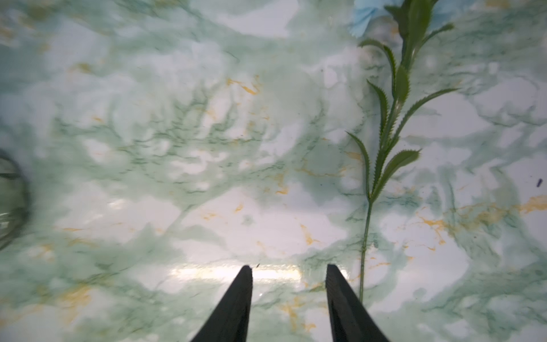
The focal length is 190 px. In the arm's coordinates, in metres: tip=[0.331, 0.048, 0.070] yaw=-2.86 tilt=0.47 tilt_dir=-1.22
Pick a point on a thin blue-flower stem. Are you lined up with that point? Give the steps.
Thin blue-flower stem: at (382, 165)
Where the gripper would land: (287, 233)
Gap right in the image ≈ 0.073 m
Gap up in the image ≈ 0.053 m
Image right, in the arm's axes = (cos(yaw), sin(yaw)) = (cos(-2.86), sin(-2.86)) = (-0.961, -0.278)
Image up, in the arm's axes = (-sin(yaw), cos(yaw)) = (0.278, -0.961)
Move = gap right × image right + gap up × image up = 0.073 × (-0.961, -0.278) + 0.053 × (0.278, -0.961) = (-0.055, -0.071) m
Goal = tip + move = (0.331, 0.048) + (-0.055, -0.071) = (0.276, -0.023) m
Length of the move = √((-0.055)² + (-0.071)²) = 0.090 m
Lined up (within 0.02 m)? 0.090 ≥ 0.02, so no
